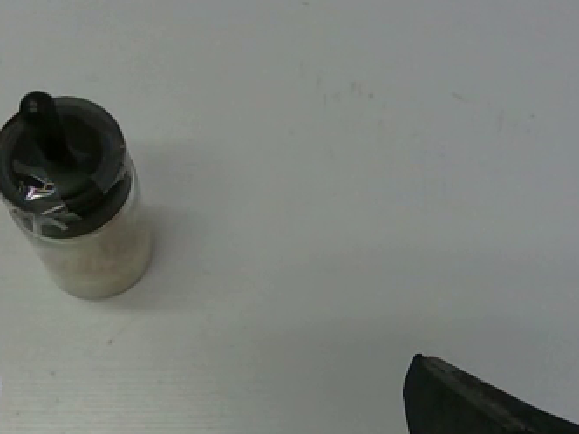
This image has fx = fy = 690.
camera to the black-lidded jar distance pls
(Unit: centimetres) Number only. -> 29.5
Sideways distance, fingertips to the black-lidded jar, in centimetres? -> left by 5.6
